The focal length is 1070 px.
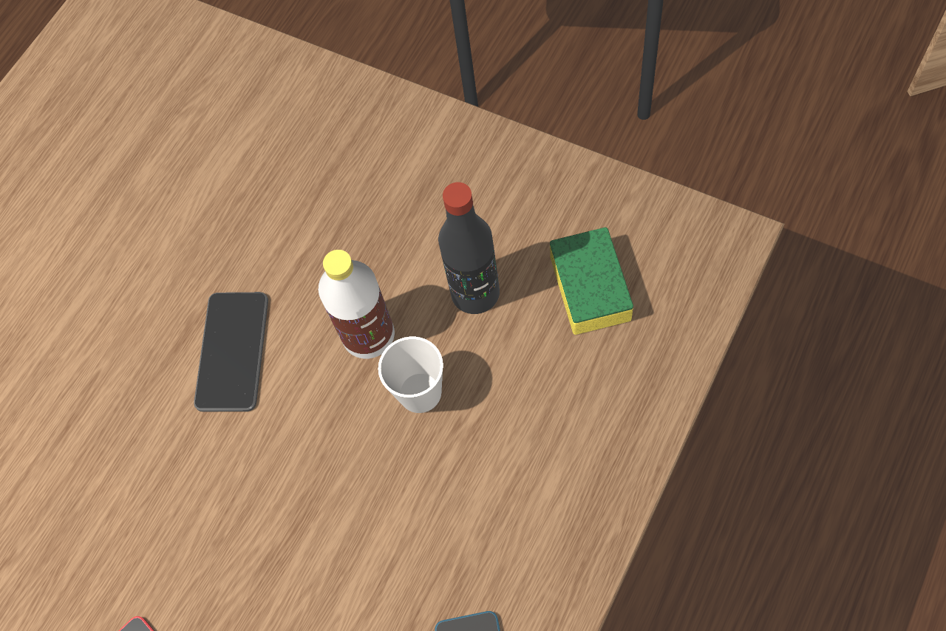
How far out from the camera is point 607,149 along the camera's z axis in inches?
90.97

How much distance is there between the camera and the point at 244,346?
4.241ft

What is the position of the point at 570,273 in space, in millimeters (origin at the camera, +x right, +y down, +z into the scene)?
(115, -50, 1261)

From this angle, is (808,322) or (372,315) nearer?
(372,315)

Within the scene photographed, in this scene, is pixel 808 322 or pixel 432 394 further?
pixel 808 322

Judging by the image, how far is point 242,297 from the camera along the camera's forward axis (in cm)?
132.1

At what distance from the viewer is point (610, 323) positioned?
126.4 cm

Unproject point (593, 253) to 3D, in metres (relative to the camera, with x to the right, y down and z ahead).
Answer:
(0.144, -0.073, 1.269)

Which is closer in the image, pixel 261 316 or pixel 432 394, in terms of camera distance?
pixel 432 394

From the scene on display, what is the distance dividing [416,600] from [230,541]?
0.733ft

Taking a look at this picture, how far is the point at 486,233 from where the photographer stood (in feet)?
3.82

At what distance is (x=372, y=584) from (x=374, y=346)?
27.1 cm

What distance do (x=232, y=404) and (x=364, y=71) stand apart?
0.50m

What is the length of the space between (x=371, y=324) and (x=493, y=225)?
0.759 ft

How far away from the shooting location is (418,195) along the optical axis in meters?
1.37

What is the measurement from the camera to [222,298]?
52.07 inches

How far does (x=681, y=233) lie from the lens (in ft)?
4.32

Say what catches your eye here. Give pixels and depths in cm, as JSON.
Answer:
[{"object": "bottle", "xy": [468, 253], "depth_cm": 116.0}, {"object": "phone", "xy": [231, 352], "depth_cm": 129.1}]
